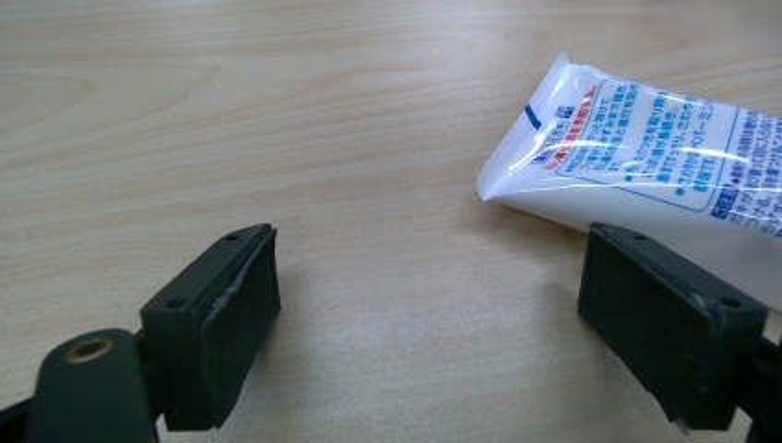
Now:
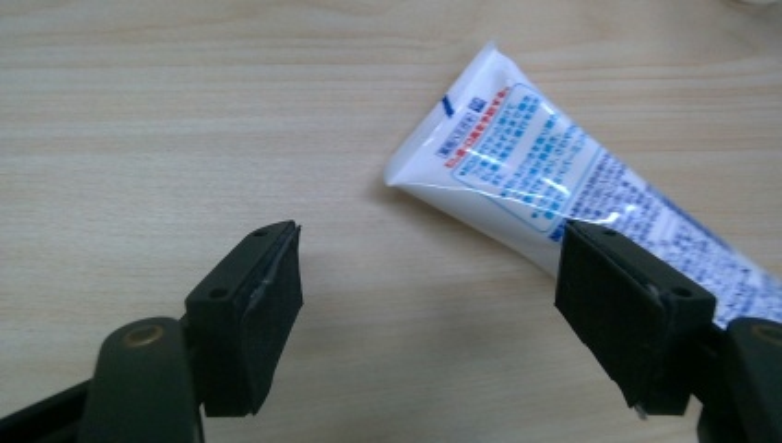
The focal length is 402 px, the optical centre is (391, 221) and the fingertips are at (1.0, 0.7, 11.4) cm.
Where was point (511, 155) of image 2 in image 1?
[623, 144]
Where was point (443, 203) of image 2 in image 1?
[553, 207]
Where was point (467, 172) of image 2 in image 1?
[574, 168]
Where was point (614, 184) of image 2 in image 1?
[778, 138]
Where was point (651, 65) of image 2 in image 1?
[751, 59]
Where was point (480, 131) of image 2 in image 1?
[576, 133]
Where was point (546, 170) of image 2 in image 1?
[675, 146]
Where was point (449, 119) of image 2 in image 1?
[537, 129]
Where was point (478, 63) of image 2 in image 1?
[553, 77]
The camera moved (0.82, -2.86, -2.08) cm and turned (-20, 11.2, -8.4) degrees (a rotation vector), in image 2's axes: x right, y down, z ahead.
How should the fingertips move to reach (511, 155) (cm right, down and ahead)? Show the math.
Match in image 1: (623, 144)
Lens distortion: small
Corrected for the turn = (623, 144) rotated by (20, -11.2, 8.4) degrees = (567, 30)
Parallax in y = 30 - 155 = -125 px
Pixels from centre = 30 - 221 = -191 px
Depth = (focal length * move down - pixels from centre * move ahead) / parallax = (402 * (-2.86) - (-191) * (-2.08)) / (-125) = (-1149.72 - 397.28) / (-125) = -1547 / (-125) = 12.4 cm
Right of the camera = (x - centre x) * depth / focal length = (511 - 391) * 12.4 / 402 = 3.7 cm
Down from the camera = (y - centre y) * depth / focal length = (155 - 221) * 12.4 / 402 = -2.0 cm
Offset = (right, down, depth) - fingertips = (3.7, -2.0, 12.4) - (1.0, 0.7, 11.4) = (2.7, -2.7, 1.0) cm
Between the fingers? no
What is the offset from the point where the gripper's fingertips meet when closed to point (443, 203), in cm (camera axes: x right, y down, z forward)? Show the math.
Match in image 1: (553, 207)
Lens distortion: small
Corrected for the turn = (553, 207) rotated by (20, -11.2, 8.4) degrees = (485, 83)
Parallax in y = 83 - 203 = -120 px
Pixels from centre = 83 - 221 = -138 px
Depth = (focal length * move down - pixels from centre * move ahead) / parallax = (402 * (-2.86) - (-138) * (-2.08)) / (-120) = (-1149.72 - 287.04) / (-120) = -1436.76 / (-120) = 12.0 cm
Right of the camera = (x - centre x) * depth / focal length = (443 - 391) * 12.0 / 402 = 1.6 cm
Down from the camera = (y - centre y) * depth / focal length = (203 - 221) * 12.0 / 402 = -0.5 cm
Offset = (right, down, depth) - fingertips = (1.6, -0.5, 12.0) - (1.0, 0.7, 11.4) = (0.6, -1.2, 0.6) cm
Between the fingers? maybe
